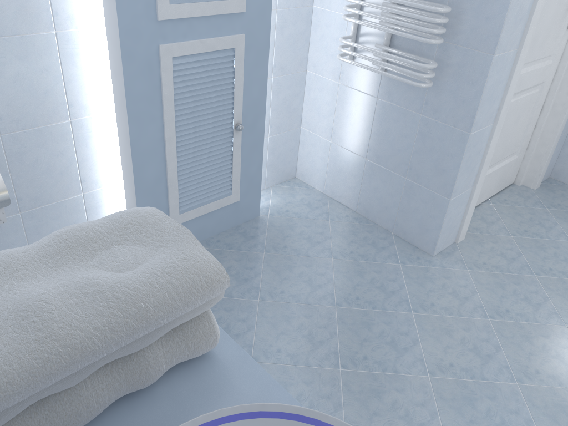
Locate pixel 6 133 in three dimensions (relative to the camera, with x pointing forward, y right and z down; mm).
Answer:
(1775, -1000, -287)

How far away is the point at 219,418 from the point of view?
21.6 inches

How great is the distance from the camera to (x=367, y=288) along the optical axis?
7.31ft

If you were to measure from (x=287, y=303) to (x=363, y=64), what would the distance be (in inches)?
44.5

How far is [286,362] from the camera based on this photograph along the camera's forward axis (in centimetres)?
184

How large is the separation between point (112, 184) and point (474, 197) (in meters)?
1.73

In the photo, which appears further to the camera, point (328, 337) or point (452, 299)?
point (452, 299)

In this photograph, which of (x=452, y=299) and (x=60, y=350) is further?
(x=452, y=299)

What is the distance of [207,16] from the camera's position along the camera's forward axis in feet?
6.21

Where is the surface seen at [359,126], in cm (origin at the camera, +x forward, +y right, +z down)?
(255, 39, -45)

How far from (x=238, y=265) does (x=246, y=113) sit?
71 centimetres

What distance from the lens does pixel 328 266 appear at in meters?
2.34

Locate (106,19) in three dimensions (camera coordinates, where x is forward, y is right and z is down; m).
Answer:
(1.72, -0.62, -0.68)

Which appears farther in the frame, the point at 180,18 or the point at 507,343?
the point at 507,343

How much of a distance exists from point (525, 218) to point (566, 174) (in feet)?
2.22

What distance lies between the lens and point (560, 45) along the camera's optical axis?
2678mm

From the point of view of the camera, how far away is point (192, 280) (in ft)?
1.97

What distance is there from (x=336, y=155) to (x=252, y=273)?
2.91 feet

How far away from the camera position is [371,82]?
2.40 m

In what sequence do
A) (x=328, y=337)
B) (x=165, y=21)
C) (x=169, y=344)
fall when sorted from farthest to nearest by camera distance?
1. (x=328, y=337)
2. (x=165, y=21)
3. (x=169, y=344)

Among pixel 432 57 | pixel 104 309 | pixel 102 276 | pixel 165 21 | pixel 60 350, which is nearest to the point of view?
pixel 60 350

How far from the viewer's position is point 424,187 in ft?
7.80

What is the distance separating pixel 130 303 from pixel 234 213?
1967mm
